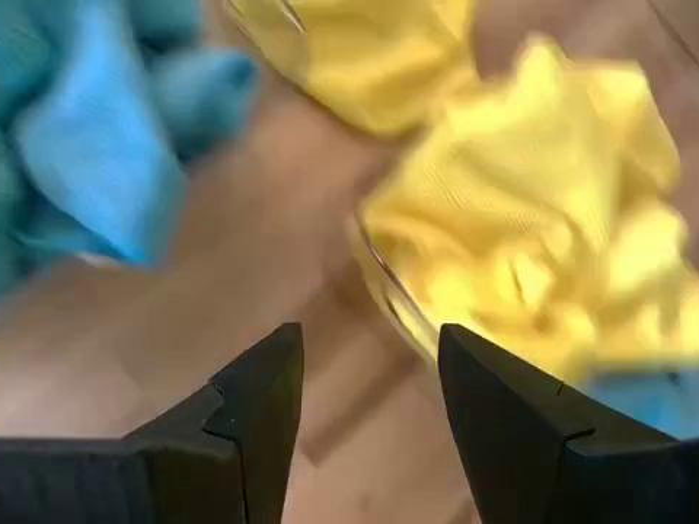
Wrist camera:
- the depth at pixel (363, 415)?
- Approx. 30.4 cm.
- When you look at this photo, can you tell me which of the two, pixel (424, 149) or pixel (149, 125), is positioned farther away from the camera that took it?
- Pixel (424, 149).
- How far off is pixel (501, 108) from whoever took this picture?
- Approx. 23.3 cm.
- distance from camera to pixel (490, 361)?
- Approx. 8.4 cm.
- How far away from the viewer does pixel (248, 188) sit?
- Approx. 30.4 cm.
